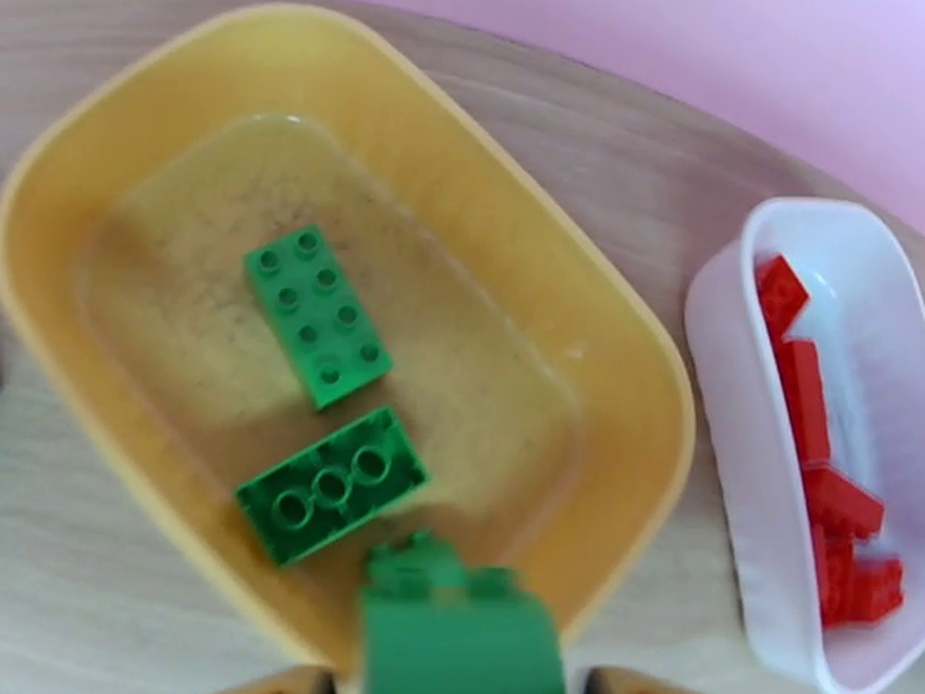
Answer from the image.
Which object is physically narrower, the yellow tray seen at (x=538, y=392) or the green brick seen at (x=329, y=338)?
green brick
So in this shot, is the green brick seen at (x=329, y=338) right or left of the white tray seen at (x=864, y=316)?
left
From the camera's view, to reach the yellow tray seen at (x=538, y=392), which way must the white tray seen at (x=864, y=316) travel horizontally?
left
